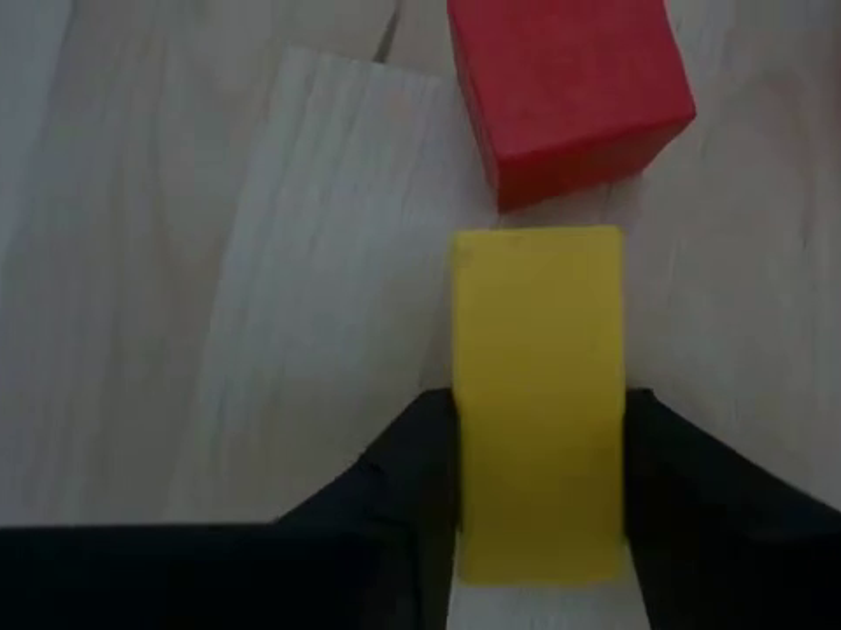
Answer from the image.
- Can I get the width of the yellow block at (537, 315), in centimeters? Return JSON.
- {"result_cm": 2.5}
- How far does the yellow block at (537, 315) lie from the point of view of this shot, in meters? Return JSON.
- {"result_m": 0.084}
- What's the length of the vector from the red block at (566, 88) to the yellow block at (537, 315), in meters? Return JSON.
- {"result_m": 0.032}
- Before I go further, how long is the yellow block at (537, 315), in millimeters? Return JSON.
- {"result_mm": 54}
